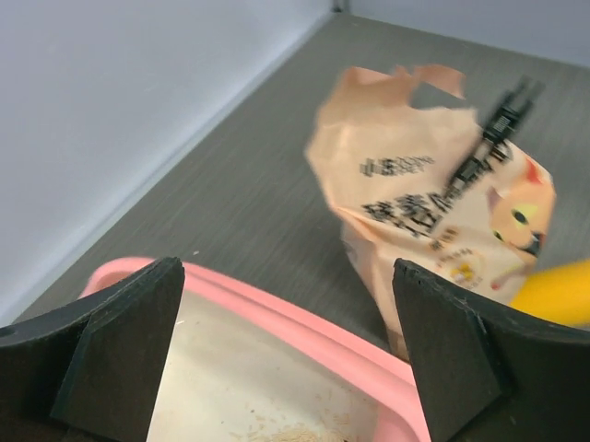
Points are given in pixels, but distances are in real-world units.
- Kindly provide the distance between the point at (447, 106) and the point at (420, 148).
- 29.7 centimeters
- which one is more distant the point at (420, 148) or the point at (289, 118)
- the point at (289, 118)
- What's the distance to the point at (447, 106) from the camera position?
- 52.9 centimeters
